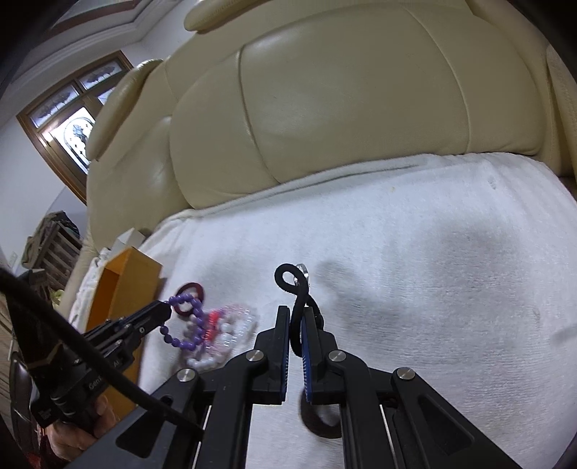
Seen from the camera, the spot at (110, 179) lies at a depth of 21 inches.
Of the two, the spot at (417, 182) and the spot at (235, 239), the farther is the spot at (235, 239).
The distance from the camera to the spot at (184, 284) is 11 inches.
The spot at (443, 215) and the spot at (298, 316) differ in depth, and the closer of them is the spot at (298, 316).
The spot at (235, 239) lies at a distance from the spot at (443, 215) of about 9 inches.
